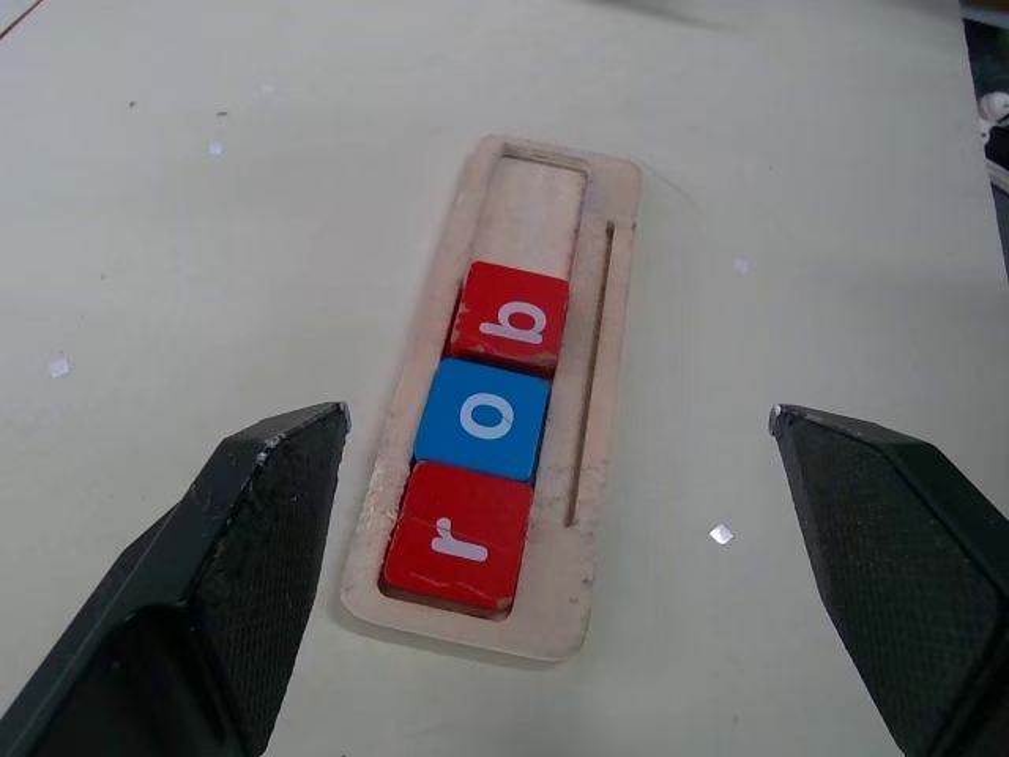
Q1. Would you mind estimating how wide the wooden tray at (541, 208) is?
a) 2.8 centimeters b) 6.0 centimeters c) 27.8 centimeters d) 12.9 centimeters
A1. b

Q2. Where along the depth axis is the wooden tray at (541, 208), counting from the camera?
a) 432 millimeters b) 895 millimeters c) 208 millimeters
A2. c

